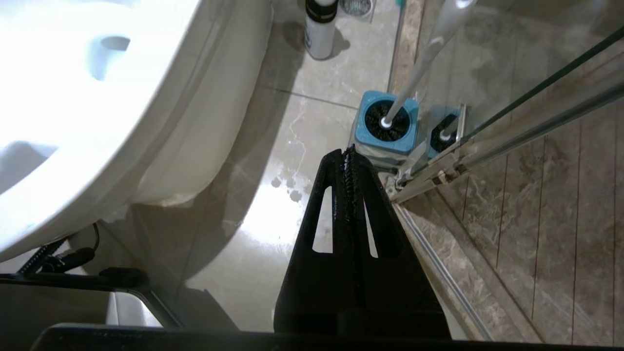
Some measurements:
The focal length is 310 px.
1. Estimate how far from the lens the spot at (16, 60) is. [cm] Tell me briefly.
Its depth is about 43.1cm.
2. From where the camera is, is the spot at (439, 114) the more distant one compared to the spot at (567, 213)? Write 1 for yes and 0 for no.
0
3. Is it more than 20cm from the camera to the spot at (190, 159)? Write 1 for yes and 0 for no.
1
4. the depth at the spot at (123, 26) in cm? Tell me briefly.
The spot at (123, 26) sits about 48.1cm away.
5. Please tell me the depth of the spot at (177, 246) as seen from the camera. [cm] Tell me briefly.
The spot at (177, 246) sits about 66.6cm away.
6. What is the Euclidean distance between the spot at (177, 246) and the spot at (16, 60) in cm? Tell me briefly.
Roughly 40.6cm in a straight line.
